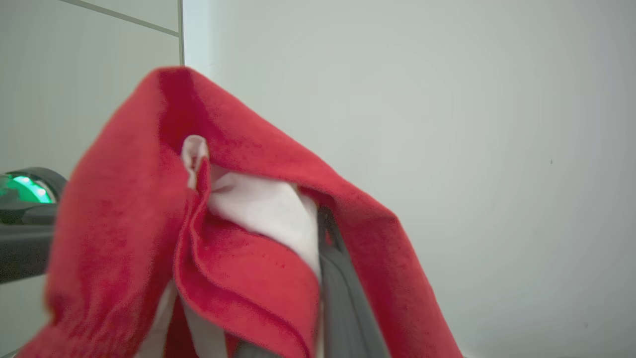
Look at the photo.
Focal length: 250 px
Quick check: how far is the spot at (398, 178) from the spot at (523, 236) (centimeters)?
30.1 cm

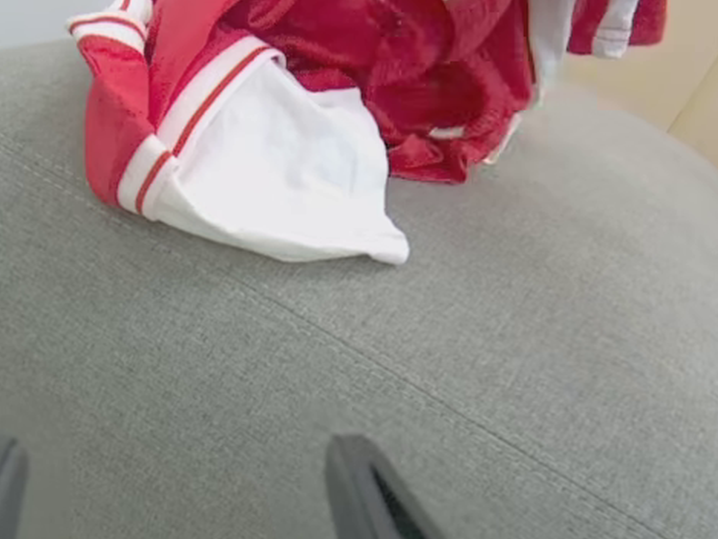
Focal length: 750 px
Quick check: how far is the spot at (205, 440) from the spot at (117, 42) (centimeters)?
17.9 cm

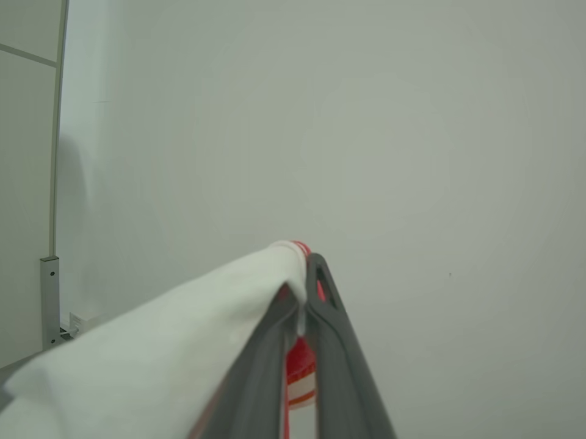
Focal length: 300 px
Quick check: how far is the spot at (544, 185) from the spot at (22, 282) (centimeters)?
122.5 cm

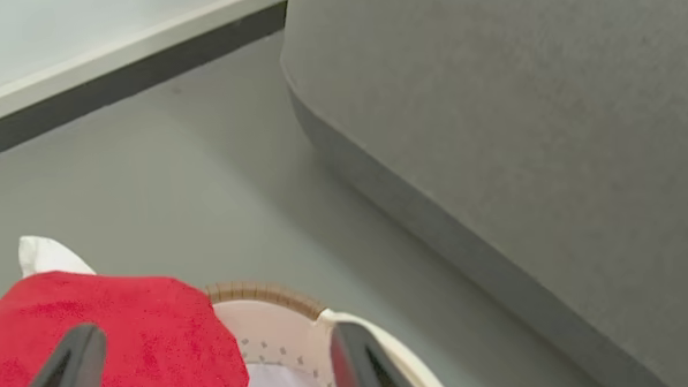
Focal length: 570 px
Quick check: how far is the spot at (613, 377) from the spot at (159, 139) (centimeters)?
49.0 cm

